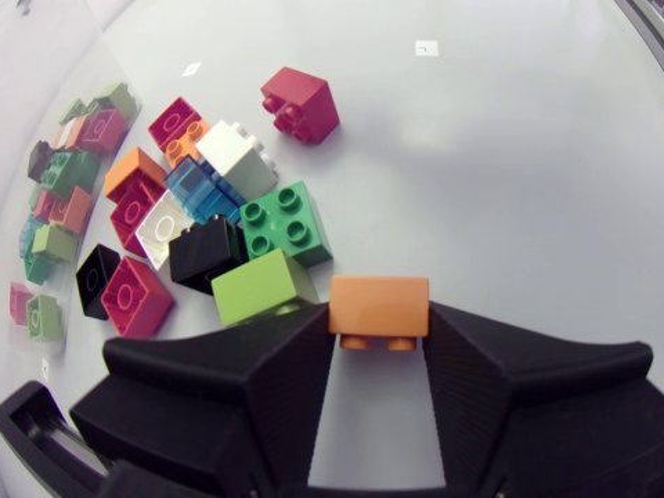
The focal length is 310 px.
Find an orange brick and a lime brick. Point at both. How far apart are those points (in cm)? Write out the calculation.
Orange brick: at (381, 309), depth ≈ 10.1 cm
Lime brick: at (263, 287), depth ≈ 10.3 cm
Offset in the image plane ≈ 4.1 cm
Depth offset = 10.3 - 10.1 = 0.2 cm
Distance = √(offset in the image plane² + depth offset²) = √(4.1² + 0.2²) = 4.1 cm
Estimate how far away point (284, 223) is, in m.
0.125
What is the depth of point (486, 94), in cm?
16.4
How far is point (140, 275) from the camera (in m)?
0.119
